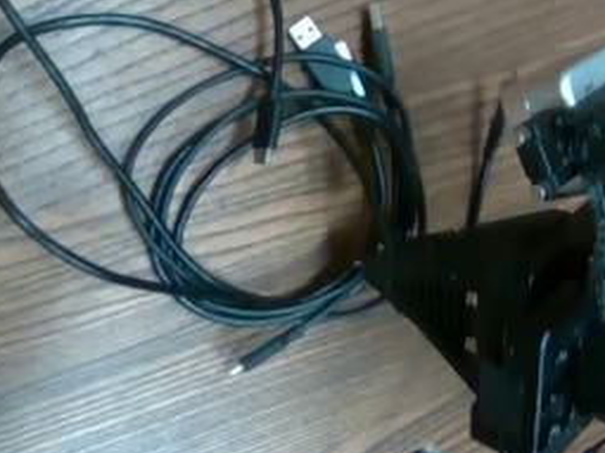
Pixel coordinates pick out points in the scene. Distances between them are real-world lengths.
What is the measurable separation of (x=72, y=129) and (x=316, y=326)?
0.158 metres

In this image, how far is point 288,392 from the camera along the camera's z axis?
0.400m

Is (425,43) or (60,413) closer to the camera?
(60,413)

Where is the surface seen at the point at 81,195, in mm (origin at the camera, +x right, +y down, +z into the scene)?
(-102, -14, 346)

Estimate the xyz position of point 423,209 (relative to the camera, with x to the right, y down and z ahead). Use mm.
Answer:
(59, -8, 403)

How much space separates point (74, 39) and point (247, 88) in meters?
0.085

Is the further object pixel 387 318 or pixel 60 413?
pixel 387 318

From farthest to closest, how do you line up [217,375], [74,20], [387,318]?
[387,318] → [217,375] → [74,20]

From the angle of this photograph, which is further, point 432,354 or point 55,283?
point 432,354

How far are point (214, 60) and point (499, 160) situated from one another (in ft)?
0.542

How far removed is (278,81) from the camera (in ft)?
1.209

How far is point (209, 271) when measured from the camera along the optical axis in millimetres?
375

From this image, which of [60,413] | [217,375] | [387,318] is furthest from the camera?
[387,318]

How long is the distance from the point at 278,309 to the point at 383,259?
0.211 feet

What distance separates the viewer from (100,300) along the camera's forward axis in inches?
13.99

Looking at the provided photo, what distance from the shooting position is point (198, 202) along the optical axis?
1.208ft

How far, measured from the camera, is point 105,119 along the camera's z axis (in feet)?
1.134

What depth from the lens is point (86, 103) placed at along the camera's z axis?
341 millimetres

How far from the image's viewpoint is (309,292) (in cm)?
39.7

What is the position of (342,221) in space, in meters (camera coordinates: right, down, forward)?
(0.019, -0.002, 0.399)

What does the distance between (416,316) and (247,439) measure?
4.73 inches

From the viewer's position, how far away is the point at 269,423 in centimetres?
39.8

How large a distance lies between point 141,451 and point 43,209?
12.9 cm
